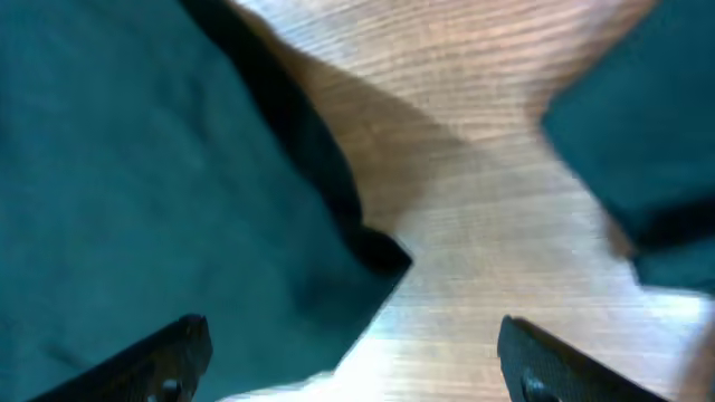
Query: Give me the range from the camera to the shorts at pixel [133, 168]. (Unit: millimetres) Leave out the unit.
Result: 177
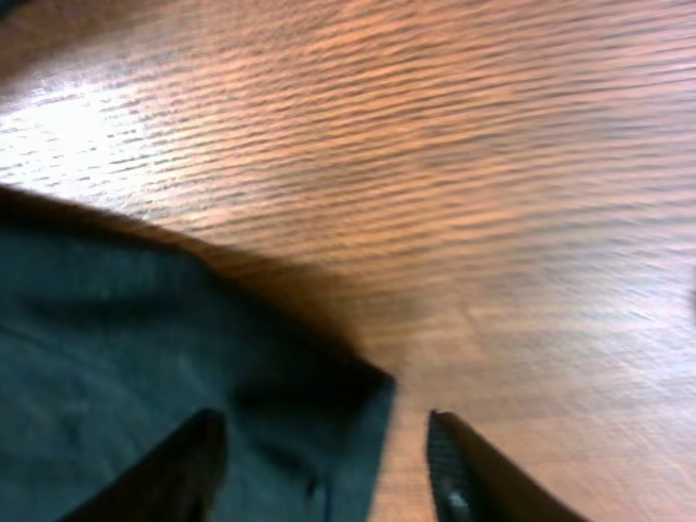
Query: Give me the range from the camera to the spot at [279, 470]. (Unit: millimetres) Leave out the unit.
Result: 135
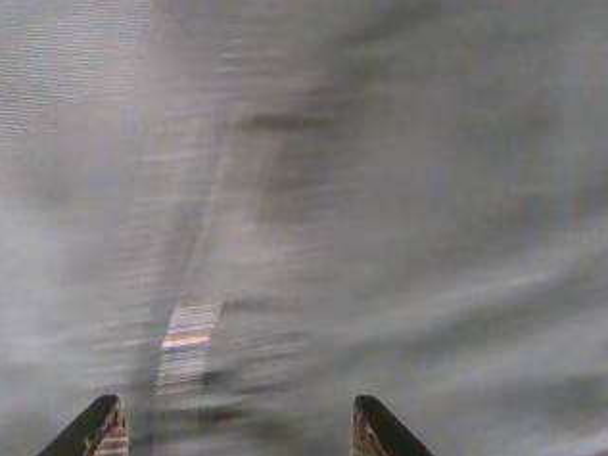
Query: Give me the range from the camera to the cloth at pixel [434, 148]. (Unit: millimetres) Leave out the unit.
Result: 155
